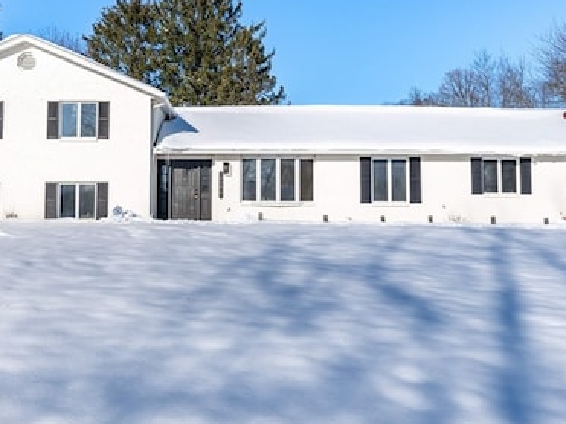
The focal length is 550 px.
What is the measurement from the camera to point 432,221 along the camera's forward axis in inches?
679

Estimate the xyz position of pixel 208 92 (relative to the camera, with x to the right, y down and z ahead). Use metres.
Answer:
(-4.19, -6.70, 29.86)

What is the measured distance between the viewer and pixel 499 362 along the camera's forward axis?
402 cm

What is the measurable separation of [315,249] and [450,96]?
3747cm

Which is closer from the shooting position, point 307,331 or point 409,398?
point 409,398

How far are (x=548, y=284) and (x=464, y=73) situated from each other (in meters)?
39.1

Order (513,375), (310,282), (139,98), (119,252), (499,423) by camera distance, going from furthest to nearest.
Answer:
(139,98)
(119,252)
(310,282)
(513,375)
(499,423)

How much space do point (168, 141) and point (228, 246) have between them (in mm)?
9360

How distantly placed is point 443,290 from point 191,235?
4945mm

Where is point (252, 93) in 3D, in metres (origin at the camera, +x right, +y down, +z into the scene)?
(-1.79, -6.86, 31.21)

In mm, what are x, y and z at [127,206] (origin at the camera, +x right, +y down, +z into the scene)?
(-4572, -159, 15693)

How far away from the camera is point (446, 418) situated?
3.22 meters

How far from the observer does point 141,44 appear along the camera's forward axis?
31475mm

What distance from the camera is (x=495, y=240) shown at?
31.6ft

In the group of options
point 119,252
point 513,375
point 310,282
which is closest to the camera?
point 513,375

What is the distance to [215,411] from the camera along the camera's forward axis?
3128 mm

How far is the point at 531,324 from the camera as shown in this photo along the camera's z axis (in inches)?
190

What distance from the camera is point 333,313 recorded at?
4.86 m

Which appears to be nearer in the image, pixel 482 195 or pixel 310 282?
pixel 310 282

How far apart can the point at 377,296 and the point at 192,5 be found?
96.0ft

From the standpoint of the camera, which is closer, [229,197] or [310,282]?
[310,282]

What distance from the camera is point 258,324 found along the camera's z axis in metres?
4.51

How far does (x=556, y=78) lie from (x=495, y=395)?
3141 cm
